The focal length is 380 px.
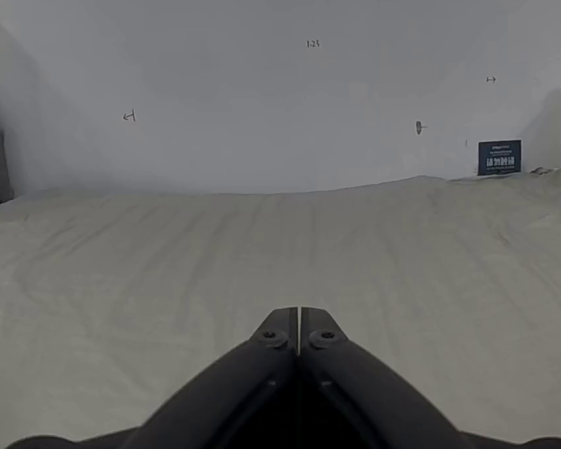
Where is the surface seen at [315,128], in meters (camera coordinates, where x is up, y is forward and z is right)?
(0.301, 1.160, 0.112)

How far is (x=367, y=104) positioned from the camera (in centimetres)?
112.2

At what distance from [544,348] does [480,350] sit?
86 mm

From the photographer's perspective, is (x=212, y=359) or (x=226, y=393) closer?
(x=226, y=393)

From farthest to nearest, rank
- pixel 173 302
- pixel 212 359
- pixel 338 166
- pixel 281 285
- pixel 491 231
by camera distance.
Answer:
pixel 338 166 → pixel 491 231 → pixel 281 285 → pixel 173 302 → pixel 212 359

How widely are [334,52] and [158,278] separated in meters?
0.852

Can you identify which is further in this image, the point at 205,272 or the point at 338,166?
the point at 338,166

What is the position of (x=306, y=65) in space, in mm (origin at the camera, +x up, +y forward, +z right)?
(490, 1093, 80)

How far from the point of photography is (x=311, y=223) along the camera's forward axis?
87.0 cm

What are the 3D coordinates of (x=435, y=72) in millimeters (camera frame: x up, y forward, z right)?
(474, 1068, 501)

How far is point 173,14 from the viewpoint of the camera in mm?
1059

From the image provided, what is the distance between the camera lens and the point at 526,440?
280 mm

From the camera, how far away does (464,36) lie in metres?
1.016

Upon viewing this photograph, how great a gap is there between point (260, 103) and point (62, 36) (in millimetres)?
793

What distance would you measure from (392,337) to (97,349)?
0.383 meters

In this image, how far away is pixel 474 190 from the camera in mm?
982

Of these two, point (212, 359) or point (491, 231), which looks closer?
point (212, 359)

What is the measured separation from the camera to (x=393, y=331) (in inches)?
18.74

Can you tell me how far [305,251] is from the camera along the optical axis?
28.76 inches

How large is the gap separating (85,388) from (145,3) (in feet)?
3.792

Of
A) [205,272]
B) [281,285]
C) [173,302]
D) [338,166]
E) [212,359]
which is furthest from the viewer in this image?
[338,166]

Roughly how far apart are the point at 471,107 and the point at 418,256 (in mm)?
727

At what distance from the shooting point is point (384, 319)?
50.2 centimetres
